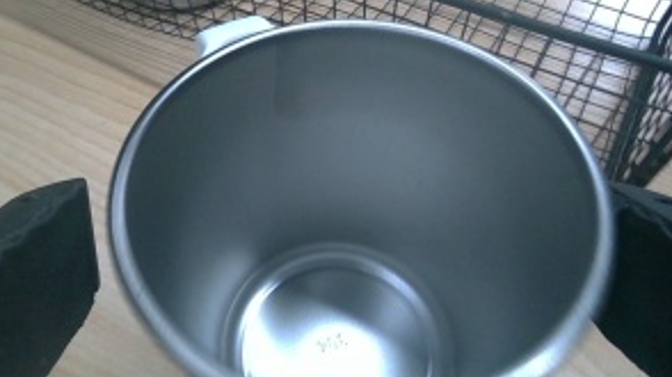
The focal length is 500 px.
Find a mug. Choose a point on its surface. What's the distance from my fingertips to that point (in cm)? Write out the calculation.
Where the fingertips would meet: pixel (328, 195), depth ~ 11.2 cm
Mug: pixel (355, 236), depth ~ 13.4 cm
Ahead = object depth - fingertip depth = 13.4 - 11.2 = 2.2 cm
Right of the fingertips ~ 0.9 cm
Down from the fingertips ~ 1.2 cm
Total distance = sqrt(ahead**2 + right**2 + down**2) = sqrt(2.2**2 + 0.9**2 + 1.2**2) = 2.7 cm
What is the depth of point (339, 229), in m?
0.133
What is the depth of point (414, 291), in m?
0.127
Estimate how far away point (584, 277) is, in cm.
7.4
